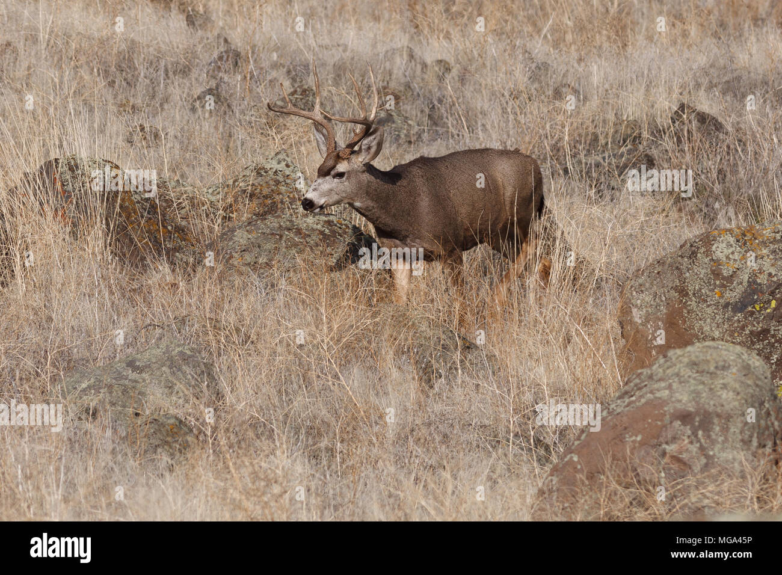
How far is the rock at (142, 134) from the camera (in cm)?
1925.0
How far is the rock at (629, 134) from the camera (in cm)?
2107.8
